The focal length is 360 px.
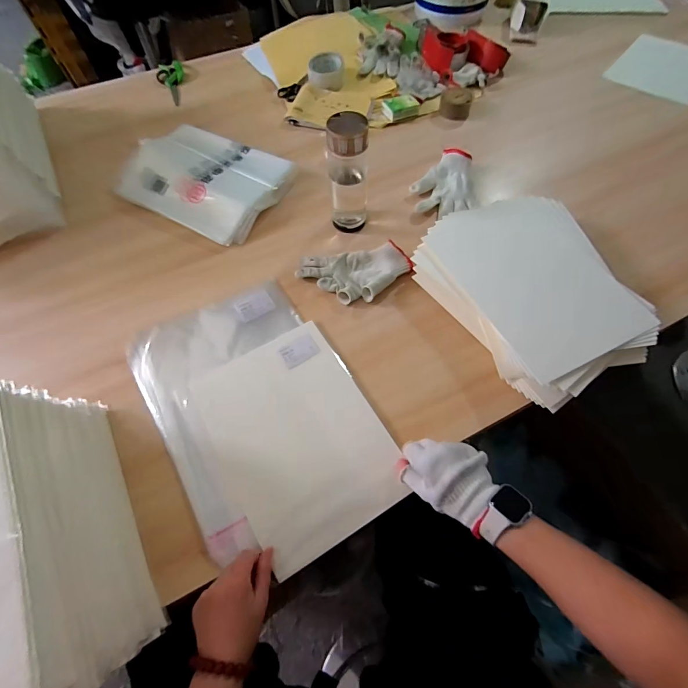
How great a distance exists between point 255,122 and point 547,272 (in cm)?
71.1

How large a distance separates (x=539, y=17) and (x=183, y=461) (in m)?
1.390

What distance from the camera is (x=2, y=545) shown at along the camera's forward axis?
0.295 metres

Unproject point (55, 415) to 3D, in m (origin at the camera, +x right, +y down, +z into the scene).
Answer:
(-0.345, 0.085, 0.433)

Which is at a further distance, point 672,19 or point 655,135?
point 672,19

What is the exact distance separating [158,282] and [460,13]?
3.618ft

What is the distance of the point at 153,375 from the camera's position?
0.546 m

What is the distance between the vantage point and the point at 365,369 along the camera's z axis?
0.545 metres

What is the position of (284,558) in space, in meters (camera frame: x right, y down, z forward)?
(-0.072, 0.261, 0.440)

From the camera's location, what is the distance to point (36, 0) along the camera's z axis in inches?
63.28

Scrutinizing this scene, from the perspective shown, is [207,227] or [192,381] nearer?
[192,381]

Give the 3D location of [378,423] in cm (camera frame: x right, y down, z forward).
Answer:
(4.8, 11.1, 50.1)

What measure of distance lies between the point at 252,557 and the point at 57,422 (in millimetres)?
279

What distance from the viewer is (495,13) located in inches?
40.66

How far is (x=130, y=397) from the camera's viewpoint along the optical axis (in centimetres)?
54.9

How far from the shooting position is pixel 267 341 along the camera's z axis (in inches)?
22.13

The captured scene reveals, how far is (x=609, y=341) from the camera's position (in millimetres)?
577

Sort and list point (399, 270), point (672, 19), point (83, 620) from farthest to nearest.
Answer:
point (672, 19)
point (399, 270)
point (83, 620)

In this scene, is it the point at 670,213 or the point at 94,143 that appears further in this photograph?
the point at 94,143

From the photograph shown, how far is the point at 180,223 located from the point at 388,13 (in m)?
0.922

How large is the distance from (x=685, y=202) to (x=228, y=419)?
2.921ft

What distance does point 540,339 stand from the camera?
2.145ft

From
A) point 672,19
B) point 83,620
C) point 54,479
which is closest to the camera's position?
point 83,620
